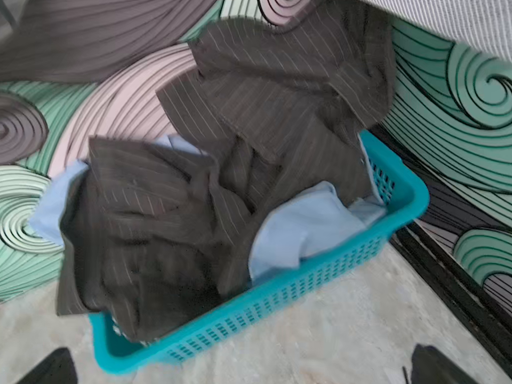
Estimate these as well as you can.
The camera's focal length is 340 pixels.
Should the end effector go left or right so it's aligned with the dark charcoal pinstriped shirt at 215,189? left
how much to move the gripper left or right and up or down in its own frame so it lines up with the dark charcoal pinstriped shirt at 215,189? left: 2.1 cm, down: 10.0 cm
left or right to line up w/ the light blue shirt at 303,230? right
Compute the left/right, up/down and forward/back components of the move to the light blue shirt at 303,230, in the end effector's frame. right: 5.5 cm, down: 7.3 cm, forward: 15.9 cm
